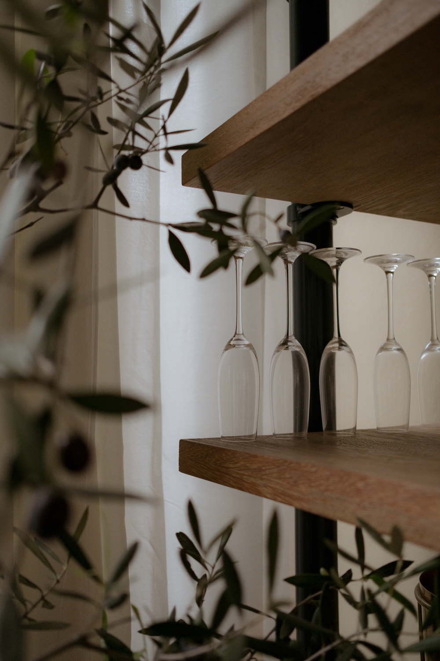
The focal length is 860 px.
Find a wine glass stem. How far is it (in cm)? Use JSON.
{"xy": [239, 295], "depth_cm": 88.4}
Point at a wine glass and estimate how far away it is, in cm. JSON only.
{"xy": [238, 367], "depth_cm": 87.5}
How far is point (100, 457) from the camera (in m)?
1.105
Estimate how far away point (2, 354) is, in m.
0.432
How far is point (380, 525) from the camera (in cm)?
60.3
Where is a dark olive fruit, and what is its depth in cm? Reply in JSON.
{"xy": [48, 513], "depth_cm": 42.8}
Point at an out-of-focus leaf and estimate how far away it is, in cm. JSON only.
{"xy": [272, 548], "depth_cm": 61.3}
